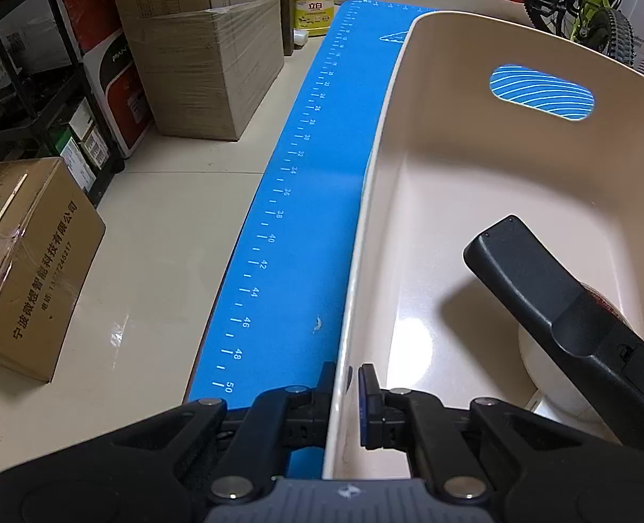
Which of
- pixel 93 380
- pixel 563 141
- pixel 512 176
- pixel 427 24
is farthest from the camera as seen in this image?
pixel 93 380

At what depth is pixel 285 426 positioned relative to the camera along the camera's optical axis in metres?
0.09

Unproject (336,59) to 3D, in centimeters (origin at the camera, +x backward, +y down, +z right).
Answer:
(-37.7, -21.1, 1.2)

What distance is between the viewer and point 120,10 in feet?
2.19

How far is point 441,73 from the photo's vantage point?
0.774 ft

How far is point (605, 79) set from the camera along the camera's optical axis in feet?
0.66

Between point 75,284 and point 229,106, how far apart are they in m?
0.54

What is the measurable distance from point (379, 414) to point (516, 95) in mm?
377

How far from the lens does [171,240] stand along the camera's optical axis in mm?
834

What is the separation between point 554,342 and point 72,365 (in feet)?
2.73

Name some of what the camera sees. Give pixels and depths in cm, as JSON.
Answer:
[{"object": "beige bin", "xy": [509, 180], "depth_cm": 28.2}, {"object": "floor", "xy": [130, 284], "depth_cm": 77.7}, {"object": "blue mat", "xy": [307, 207], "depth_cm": 27.5}, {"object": "yellow detergent jug", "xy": [315, 5], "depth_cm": 116.2}]

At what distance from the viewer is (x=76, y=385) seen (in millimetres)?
661

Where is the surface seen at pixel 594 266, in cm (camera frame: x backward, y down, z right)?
(-24.4, 0.2, 20.1)

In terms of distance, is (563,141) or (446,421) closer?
(446,421)

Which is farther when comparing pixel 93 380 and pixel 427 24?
pixel 93 380

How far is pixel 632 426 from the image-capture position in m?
0.14

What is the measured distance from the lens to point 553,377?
0.590 ft

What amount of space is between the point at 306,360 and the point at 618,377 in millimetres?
167
